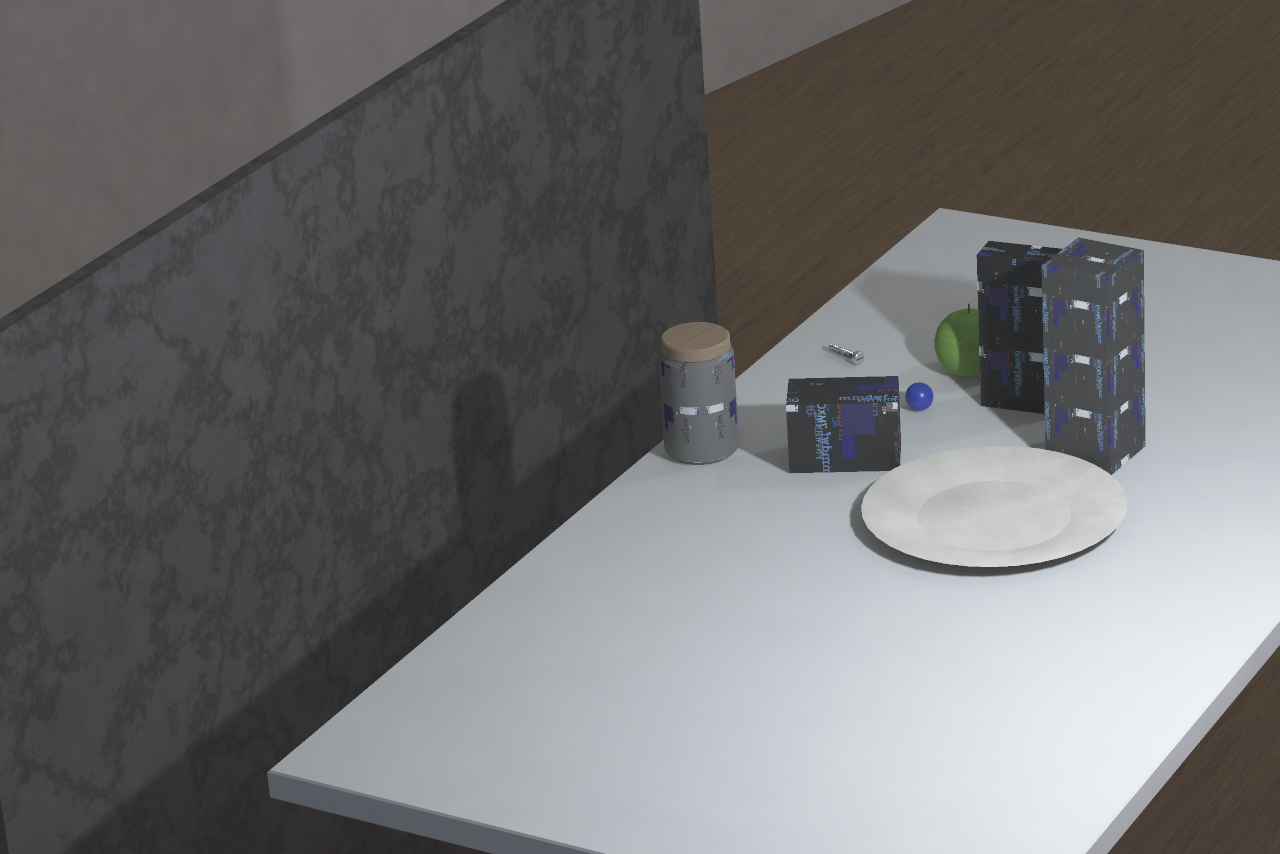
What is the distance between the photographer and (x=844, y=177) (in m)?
7.275

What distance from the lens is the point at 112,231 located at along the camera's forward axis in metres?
6.667

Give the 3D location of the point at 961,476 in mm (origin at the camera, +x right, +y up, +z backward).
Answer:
(327, -50, -4118)

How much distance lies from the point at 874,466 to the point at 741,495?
0.468ft

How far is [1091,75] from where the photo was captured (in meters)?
7.651

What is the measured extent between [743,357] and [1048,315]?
8.362 feet

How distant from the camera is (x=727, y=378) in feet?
13.659

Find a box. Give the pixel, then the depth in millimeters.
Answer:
(1094, 352), 4063 millimeters

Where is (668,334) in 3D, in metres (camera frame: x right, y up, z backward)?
(0.029, 0.095, -4.174)

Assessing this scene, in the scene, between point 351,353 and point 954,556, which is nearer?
point 954,556

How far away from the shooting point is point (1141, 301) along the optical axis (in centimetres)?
409.3

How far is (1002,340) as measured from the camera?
4234 millimetres

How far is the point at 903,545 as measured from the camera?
13.046 feet

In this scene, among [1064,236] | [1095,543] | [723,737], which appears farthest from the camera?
[1064,236]

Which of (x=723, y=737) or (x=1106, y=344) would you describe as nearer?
(x=723, y=737)

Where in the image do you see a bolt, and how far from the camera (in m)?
(854, 356), 4.383 m

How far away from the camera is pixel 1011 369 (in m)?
4.245

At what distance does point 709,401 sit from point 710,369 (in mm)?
36

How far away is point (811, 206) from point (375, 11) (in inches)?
33.30
